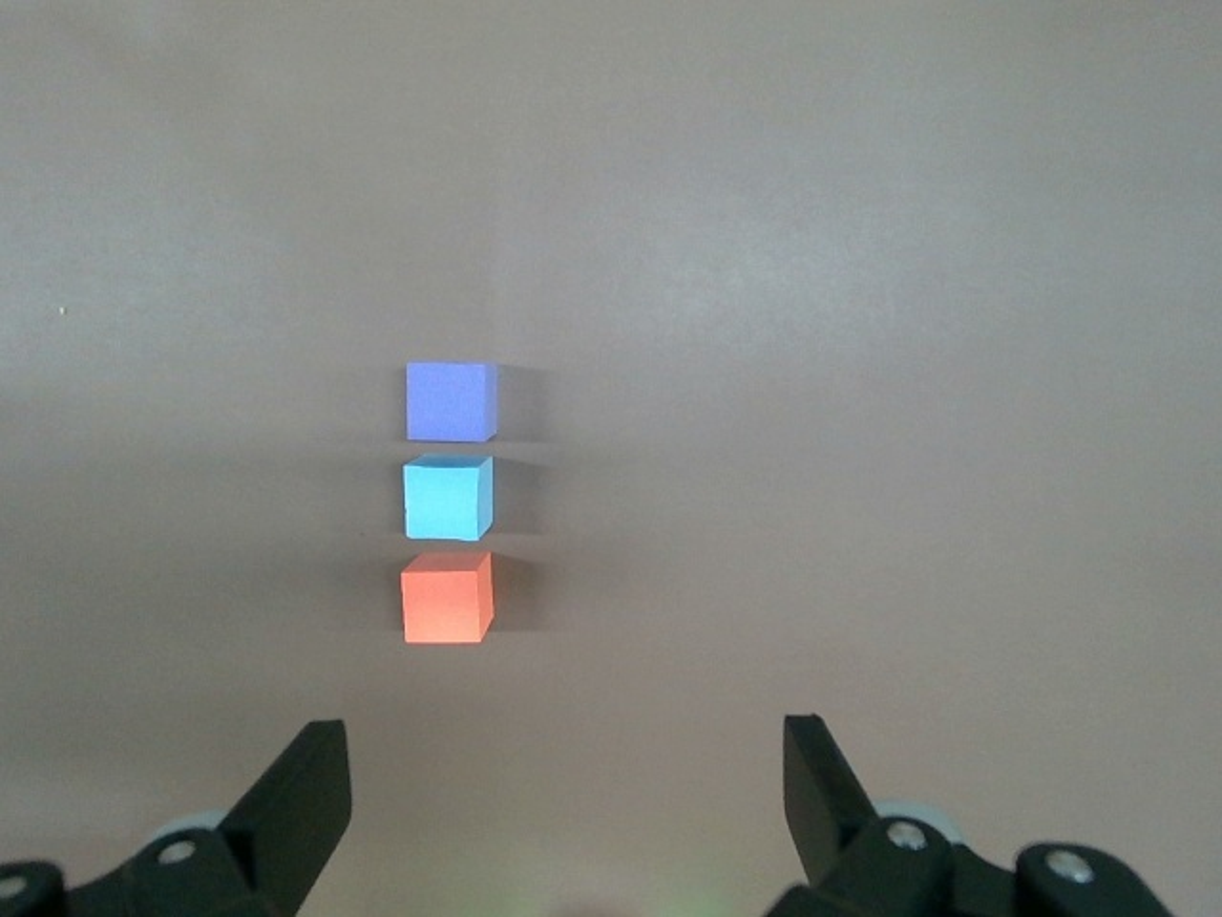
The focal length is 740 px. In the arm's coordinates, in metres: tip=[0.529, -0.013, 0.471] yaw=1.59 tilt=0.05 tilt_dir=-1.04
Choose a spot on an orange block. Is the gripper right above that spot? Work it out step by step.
Orange block: at (447, 583)
Spot straight below the gripper: (622, 453)
Gap right in the picture ~ -0.140 m
Gap up in the picture ~ -0.096 m
Picture right, in the arm's axes = (cos(yaw), sin(yaw)) = (cos(1.59), sin(1.59)) = (-0.019, 1.000)
Picture up, in the arm's axes = (-sin(yaw), cos(yaw)) = (-1.000, -0.019)
Move = gap right * picture right + gap up * picture up = -0.140 * (-0.019, 1.000) + (-0.096) * (-1.000, -0.019) = (0.099, -0.138) m
Target = tip + move = (0.529, -0.013) + (0.099, -0.138) = (0.628, -0.151) m
Distance to move = sqrt(0.099**2 + (-0.138)**2) = 0.170 m
Lined up (within 0.02 m)? 0.170 >= 0.02, so no
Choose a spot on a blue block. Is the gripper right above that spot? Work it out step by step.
Blue block: at (451, 396)
Spot straight below the gripper: (622, 453)
Gap right in the picture ~ -0.128 m
Gap up in the picture ~ 0.053 m
Picture right, in the arm's axes = (cos(yaw), sin(yaw)) = (cos(1.59), sin(1.59)) = (-0.019, 1.000)
Picture up, in the arm's axes = (-sin(yaw), cos(yaw)) = (-1.000, -0.019)
Move = gap right * picture right + gap up * picture up = -0.128 * (-0.019, 1.000) + 0.053 * (-1.000, -0.019) = (-0.051, -0.129) m
Target = tip + move = (0.529, -0.013) + (-0.051, -0.129) = (0.478, -0.142) m
Distance to move = sqrt((-0.051)**2 + (-0.129)**2) = 0.139 m
Lined up (within 0.02 m)? 0.139 >= 0.02, so no
